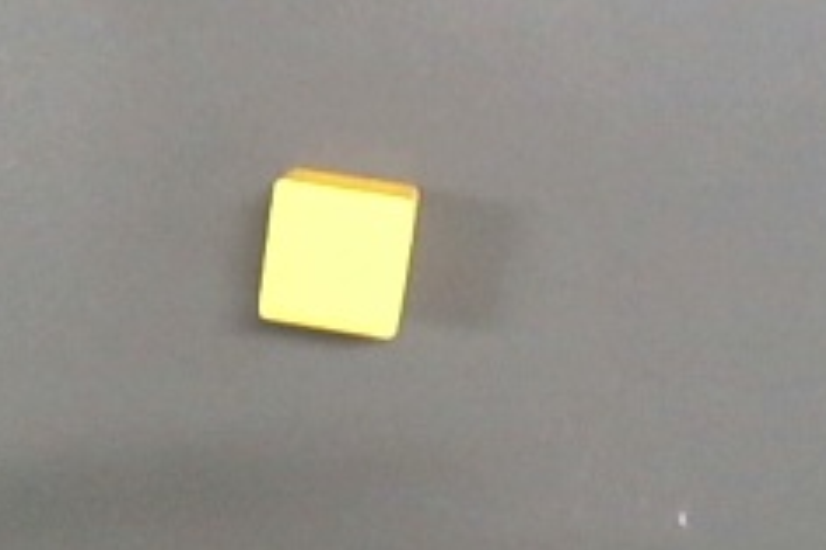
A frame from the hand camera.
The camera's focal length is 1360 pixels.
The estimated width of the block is 5 cm.
